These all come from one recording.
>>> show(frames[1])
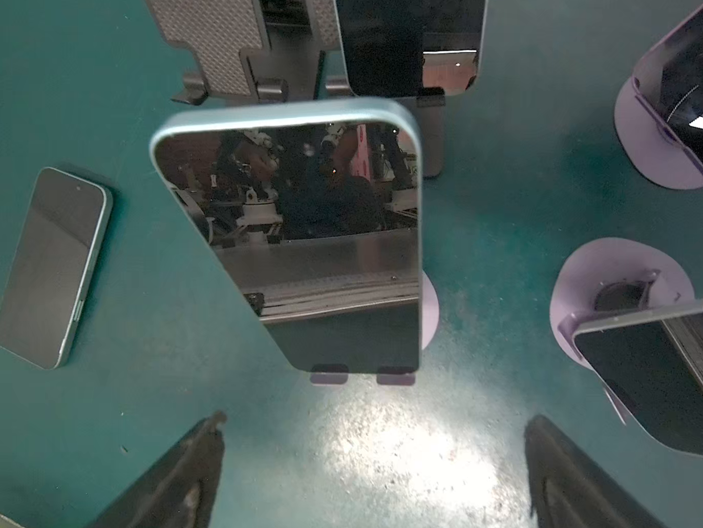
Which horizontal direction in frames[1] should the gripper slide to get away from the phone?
right
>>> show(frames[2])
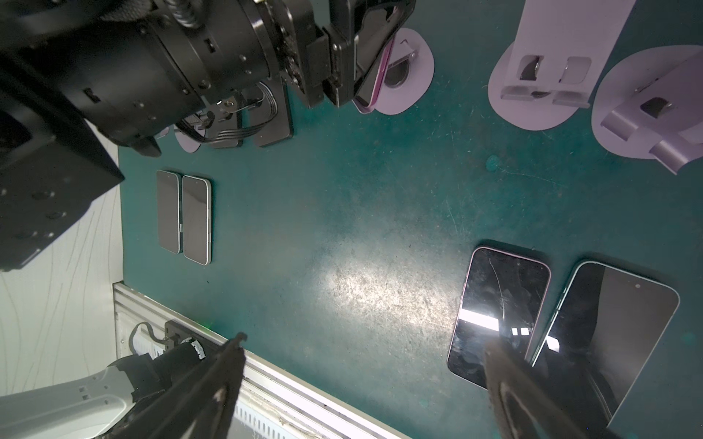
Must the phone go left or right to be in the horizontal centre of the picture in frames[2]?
left
